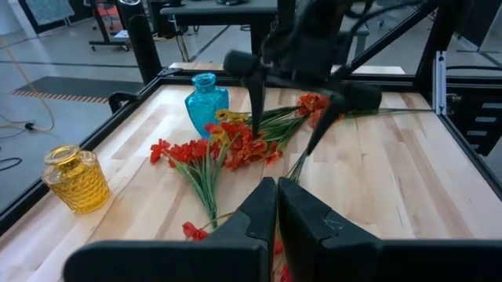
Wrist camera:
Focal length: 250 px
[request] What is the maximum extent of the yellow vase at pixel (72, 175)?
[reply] 108 mm
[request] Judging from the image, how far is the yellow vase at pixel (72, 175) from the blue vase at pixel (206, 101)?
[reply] 245 mm
